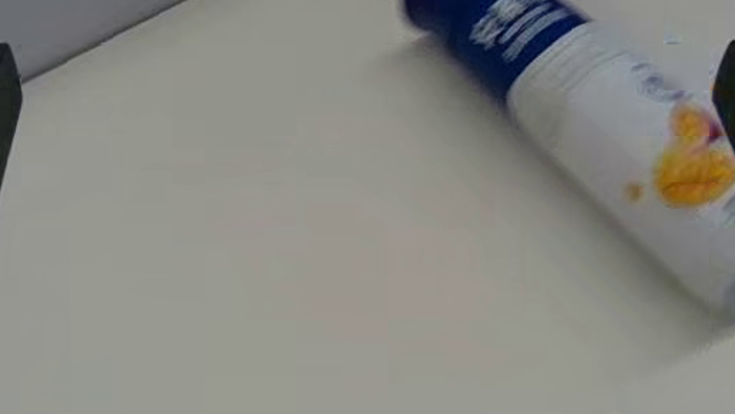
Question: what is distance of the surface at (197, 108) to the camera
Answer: 0.419 meters

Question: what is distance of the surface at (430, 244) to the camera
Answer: 0.361 meters

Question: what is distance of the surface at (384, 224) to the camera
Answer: 0.369 meters

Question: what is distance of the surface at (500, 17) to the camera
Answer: 0.348 meters

